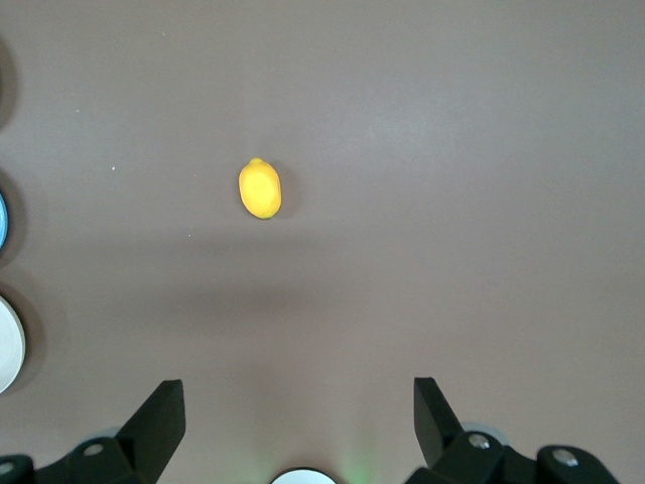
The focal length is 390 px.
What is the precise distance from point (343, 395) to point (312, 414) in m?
0.07

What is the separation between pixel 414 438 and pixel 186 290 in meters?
0.48

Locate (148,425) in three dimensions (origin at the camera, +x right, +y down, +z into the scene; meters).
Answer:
(-0.054, 0.056, 0.119)

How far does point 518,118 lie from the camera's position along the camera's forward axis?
1.955 ft

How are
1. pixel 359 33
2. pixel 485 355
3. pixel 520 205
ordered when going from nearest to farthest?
pixel 359 33, pixel 520 205, pixel 485 355

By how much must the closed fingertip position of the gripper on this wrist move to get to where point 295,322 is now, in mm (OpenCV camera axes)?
(-39, 74, 501)

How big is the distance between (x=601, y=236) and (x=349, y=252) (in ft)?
1.34

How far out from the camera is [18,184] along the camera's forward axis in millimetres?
633

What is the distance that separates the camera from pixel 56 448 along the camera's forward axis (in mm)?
721

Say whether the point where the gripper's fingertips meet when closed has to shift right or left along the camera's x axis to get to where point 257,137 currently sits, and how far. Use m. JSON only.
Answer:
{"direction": "left", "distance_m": 0.095}

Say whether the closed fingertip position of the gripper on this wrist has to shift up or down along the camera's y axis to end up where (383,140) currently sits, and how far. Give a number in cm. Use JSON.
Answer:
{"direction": "up", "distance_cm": 22.0}

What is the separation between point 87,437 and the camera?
0.71m

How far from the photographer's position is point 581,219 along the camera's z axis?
2.037ft

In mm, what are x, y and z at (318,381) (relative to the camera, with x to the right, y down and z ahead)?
(-11, 242, 683)

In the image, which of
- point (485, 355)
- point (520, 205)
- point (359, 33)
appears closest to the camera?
point (359, 33)

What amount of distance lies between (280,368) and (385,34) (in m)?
0.56

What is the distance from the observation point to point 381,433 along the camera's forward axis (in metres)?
0.70

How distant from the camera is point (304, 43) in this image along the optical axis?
0.58 meters

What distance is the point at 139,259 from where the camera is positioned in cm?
65.1

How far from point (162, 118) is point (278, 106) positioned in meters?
0.18

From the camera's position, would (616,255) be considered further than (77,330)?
No

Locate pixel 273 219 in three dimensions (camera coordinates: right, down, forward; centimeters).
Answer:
(-8.3, -3.9, 63.4)

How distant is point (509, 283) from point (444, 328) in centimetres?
12.9

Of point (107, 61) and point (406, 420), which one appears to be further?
point (406, 420)

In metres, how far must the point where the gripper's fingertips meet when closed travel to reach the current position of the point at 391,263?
0.49

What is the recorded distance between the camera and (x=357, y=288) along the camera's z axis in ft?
2.14
